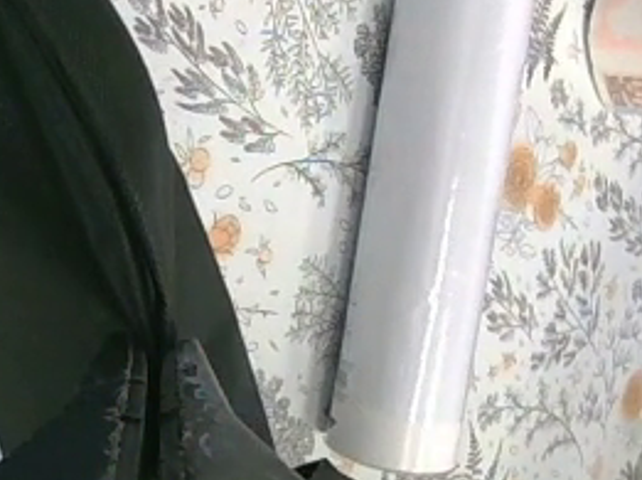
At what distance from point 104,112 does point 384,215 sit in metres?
0.339

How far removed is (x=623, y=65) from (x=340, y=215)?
0.240m

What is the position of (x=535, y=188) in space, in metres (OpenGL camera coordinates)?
(0.130, 0.032, -0.624)

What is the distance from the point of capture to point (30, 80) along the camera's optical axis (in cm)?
14.6

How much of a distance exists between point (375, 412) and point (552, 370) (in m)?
0.241

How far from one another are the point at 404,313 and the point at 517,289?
178 millimetres

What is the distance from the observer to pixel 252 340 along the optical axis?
461 mm

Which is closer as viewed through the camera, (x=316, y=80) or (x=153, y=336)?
(x=153, y=336)

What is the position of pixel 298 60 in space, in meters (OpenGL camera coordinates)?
(-0.011, 0.084, -0.453)

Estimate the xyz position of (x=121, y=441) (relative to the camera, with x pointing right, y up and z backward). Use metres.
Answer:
(-0.021, -0.021, -0.097)

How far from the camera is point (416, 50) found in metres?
0.468

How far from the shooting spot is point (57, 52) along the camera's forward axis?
0.466 feet

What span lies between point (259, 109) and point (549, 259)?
28.4cm

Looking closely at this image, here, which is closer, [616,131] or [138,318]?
[138,318]

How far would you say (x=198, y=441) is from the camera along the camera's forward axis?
0.321ft

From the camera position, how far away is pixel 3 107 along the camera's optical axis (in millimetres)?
150

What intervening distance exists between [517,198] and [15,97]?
492mm

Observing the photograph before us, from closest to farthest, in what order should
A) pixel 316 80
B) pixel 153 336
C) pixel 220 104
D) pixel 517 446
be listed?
pixel 153 336, pixel 220 104, pixel 316 80, pixel 517 446

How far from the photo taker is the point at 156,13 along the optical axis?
15.27 inches

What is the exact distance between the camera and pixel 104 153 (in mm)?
146

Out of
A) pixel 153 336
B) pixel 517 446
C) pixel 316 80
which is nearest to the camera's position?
pixel 153 336

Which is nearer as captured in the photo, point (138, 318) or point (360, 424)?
point (138, 318)

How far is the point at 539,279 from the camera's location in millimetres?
648
